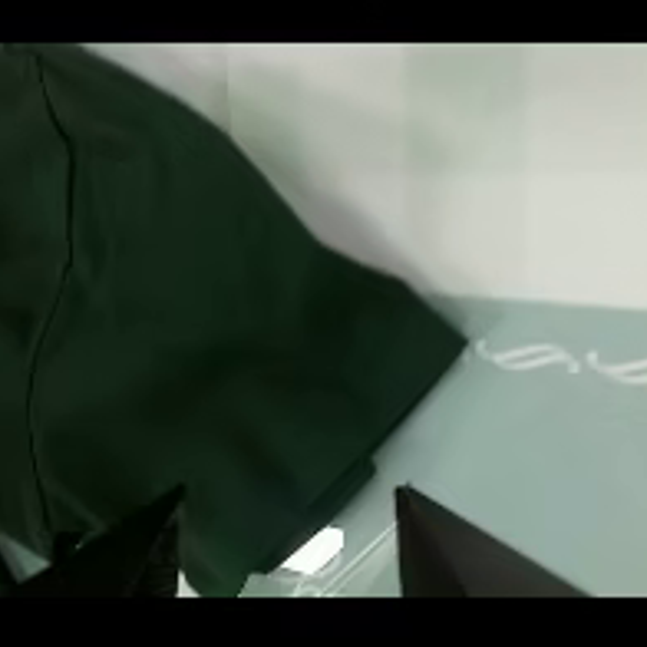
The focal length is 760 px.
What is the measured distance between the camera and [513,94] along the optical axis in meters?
0.244

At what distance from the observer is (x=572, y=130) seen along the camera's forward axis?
238mm

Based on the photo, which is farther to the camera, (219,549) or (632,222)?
(219,549)

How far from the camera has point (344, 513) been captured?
0.322m

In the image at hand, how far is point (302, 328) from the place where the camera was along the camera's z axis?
303 millimetres

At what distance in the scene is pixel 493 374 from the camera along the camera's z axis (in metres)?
0.268

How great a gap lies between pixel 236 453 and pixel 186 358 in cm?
4.7

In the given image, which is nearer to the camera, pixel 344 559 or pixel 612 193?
pixel 612 193

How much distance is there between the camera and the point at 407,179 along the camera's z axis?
0.267 m

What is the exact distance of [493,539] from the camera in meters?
0.159

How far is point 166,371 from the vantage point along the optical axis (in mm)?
330

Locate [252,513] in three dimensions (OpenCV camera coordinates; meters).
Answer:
(-0.032, 0.085, 0.332)

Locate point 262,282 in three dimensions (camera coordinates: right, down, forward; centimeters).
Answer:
(-2.5, -1.7, 30.4)

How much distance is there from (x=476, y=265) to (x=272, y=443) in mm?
118

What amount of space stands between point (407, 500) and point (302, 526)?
15.1cm

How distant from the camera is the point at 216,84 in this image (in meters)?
0.297

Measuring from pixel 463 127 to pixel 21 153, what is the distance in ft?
0.699

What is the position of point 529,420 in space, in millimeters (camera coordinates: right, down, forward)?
(72, 34, 266)

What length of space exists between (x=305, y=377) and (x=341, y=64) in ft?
0.392

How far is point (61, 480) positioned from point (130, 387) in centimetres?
6.8

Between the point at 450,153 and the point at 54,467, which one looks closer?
the point at 450,153
